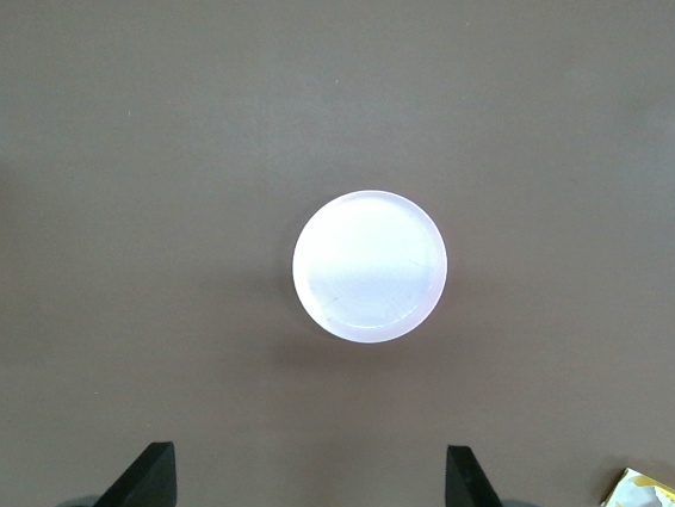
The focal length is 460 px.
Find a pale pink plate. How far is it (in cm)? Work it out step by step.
Location: (370, 266)
Edges: (292, 266), (446, 266)
Size in pixels = 446 - 292 = 154 px
Real size ≈ 18.6 cm
Depth = focal length * real size / size in pixels = 460 * 18.6 / 154 = 55.6 cm
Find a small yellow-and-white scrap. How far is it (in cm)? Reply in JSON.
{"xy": [655, 504], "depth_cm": 62.9}
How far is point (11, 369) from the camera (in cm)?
58.3
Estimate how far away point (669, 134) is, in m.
0.550
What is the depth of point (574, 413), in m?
0.622
